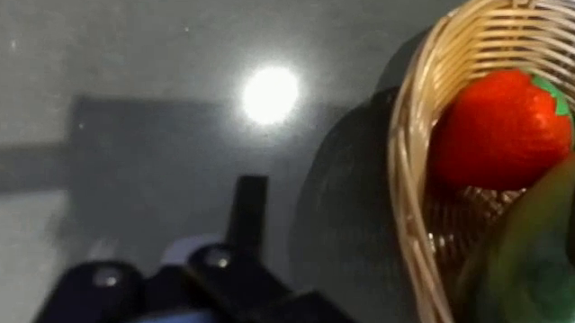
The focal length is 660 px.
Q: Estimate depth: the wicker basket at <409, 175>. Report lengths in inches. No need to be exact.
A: 8 inches
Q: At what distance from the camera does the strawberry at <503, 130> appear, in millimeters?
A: 226 millimeters
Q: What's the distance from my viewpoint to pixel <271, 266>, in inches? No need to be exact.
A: 9 inches
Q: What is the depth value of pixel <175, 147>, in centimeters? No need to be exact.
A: 24 centimeters
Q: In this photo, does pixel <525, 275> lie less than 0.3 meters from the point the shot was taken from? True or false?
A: true
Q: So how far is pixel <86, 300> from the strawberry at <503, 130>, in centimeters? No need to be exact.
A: 16 centimeters
